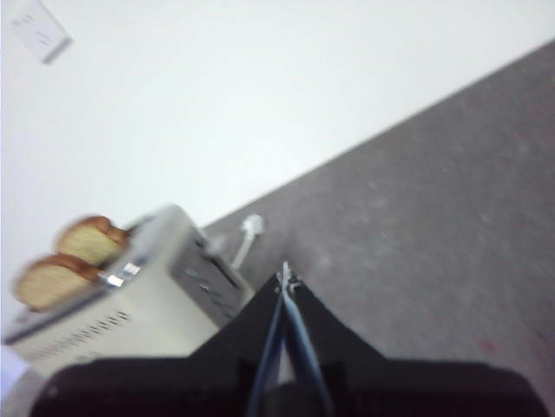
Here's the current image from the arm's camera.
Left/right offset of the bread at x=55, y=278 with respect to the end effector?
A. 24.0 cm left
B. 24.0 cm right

A

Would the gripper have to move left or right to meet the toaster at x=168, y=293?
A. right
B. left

B

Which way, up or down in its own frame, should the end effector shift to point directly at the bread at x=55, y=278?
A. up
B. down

B

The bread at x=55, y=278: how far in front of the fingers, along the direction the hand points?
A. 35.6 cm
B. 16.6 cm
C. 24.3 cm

C

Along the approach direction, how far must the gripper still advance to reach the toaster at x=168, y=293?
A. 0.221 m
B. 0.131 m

A

